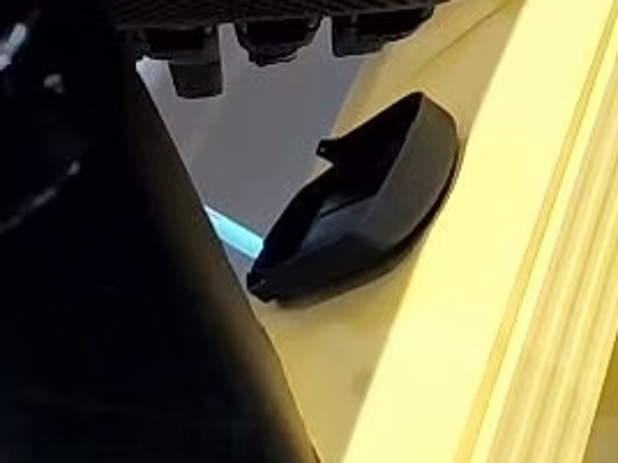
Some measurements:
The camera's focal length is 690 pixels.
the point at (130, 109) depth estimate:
0.059 m
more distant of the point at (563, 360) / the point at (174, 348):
the point at (563, 360)
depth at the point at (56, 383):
0.058 m
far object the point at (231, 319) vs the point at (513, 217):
the point at (513, 217)
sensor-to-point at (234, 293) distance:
0.069 m
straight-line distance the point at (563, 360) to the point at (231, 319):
0.309 m
